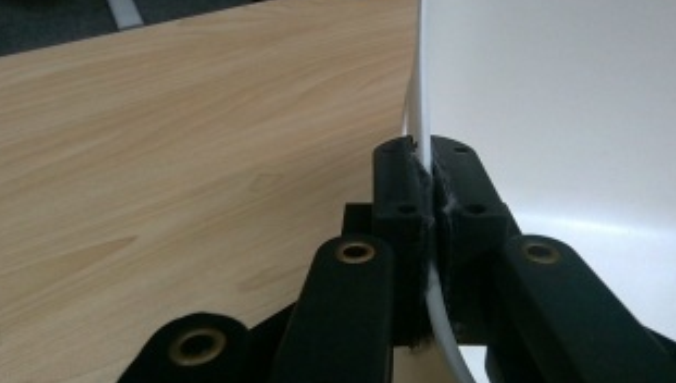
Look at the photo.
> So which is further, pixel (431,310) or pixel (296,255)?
Farther: pixel (296,255)
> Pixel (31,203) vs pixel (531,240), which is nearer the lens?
Should be pixel (531,240).
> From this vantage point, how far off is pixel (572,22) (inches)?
It's roughly 7.6 inches from the lens.
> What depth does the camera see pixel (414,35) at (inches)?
About 15.2 inches from the camera.
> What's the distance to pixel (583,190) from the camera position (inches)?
It's about 9.5 inches away.
